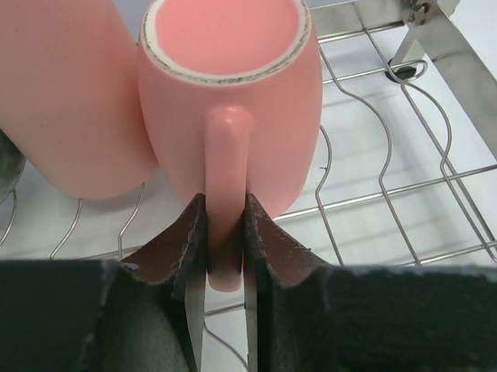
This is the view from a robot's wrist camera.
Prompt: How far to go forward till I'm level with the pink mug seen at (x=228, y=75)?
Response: 0.011 meters

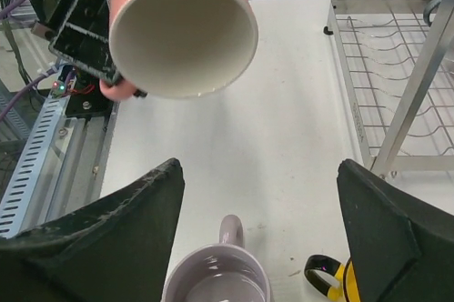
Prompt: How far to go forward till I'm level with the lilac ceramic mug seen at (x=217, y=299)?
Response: 0.009 meters

